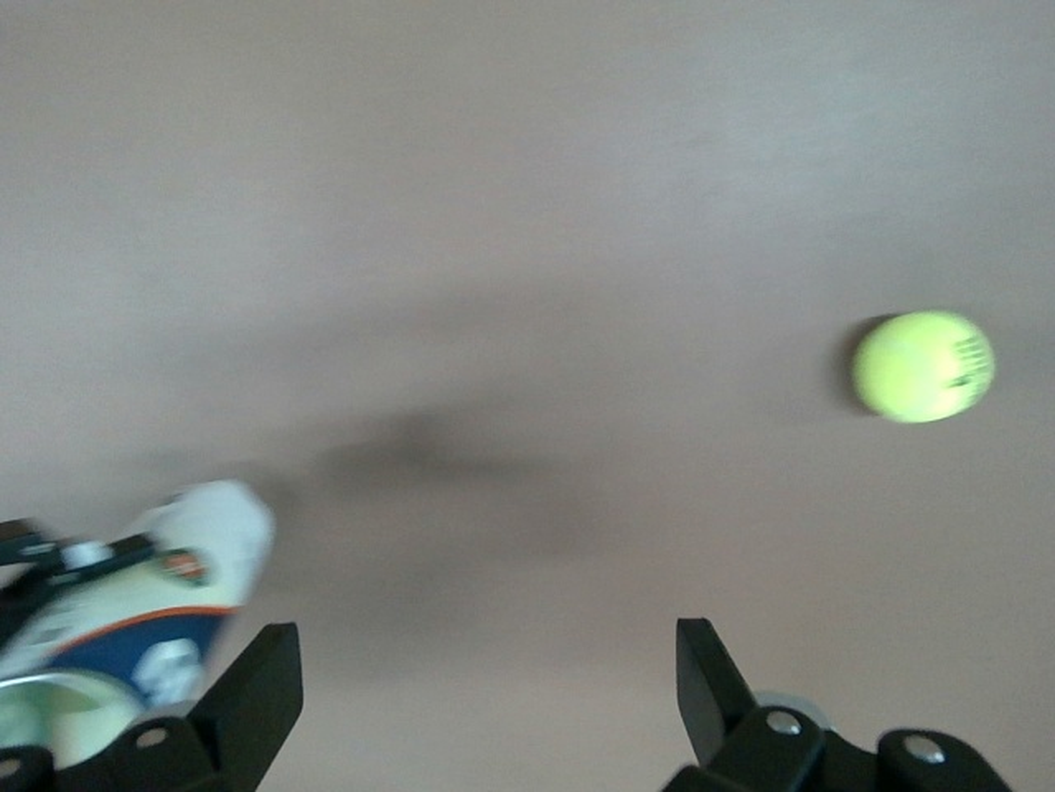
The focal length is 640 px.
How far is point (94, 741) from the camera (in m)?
0.250
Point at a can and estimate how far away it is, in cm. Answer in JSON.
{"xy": [147, 609], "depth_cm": 28.6}
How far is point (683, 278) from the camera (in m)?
0.430
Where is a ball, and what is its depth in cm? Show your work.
Pixel: (923, 367)
Endpoints: (914, 312), (930, 421)
Apparent span = sqrt((930 - 914)^2 + (421 - 312)^2) = 110 px
Real span ≈ 6.8 cm
Depth = focal length * real span / apparent span = 640 * 6.8 / 110 = 39.6 cm
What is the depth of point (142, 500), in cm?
52.6
